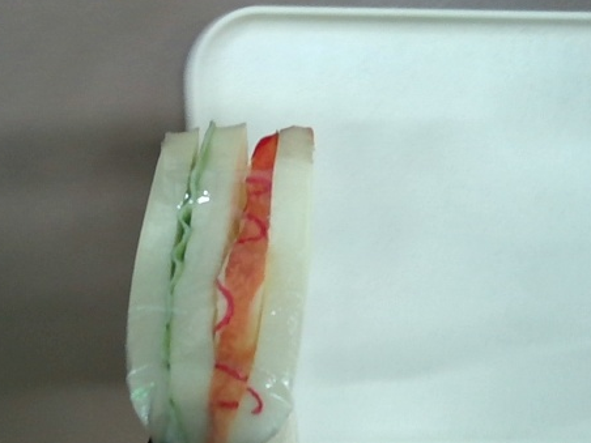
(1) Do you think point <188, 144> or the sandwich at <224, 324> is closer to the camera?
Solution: the sandwich at <224, 324>
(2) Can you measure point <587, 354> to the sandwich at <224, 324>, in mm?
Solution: 266 mm
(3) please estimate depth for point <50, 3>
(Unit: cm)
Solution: 23.8 cm
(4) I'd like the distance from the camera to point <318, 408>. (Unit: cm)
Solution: 30.8 cm
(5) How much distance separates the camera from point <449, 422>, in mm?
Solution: 317 mm
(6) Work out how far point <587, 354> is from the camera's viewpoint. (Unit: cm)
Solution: 30.7 cm
